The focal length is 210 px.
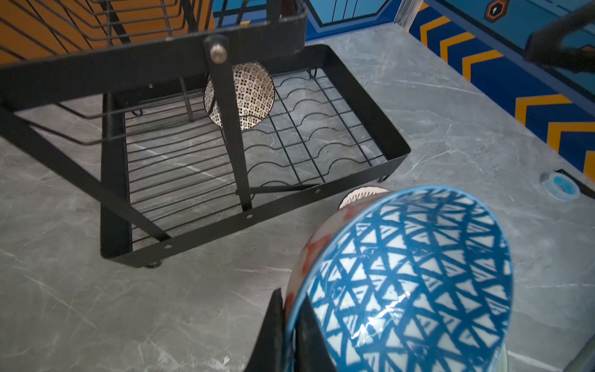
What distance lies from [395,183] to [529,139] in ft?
1.135

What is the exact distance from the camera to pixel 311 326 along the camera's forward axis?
0.070m

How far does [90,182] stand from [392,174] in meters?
0.396

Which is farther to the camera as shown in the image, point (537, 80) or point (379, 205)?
point (537, 80)

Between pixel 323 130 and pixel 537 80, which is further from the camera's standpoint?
pixel 537 80

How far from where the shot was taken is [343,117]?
0.416 m

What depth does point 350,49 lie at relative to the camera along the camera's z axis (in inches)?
21.91

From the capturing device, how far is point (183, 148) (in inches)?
14.37

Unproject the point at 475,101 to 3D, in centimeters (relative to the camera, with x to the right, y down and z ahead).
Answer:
(44.0, -17.8, 49.1)

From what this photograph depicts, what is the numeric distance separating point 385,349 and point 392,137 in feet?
0.934

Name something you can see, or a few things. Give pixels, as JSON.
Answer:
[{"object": "black wire dish rack", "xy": [379, 129]}]

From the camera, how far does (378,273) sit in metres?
0.135

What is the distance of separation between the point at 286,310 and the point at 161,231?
7.62 inches

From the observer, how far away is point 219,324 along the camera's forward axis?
0.254m

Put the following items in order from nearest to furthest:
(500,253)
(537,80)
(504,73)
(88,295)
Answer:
(500,253)
(88,295)
(537,80)
(504,73)

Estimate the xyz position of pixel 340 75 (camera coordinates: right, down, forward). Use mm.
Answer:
(100, -197, 412)

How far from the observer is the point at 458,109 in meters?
0.474

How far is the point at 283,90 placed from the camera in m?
0.439
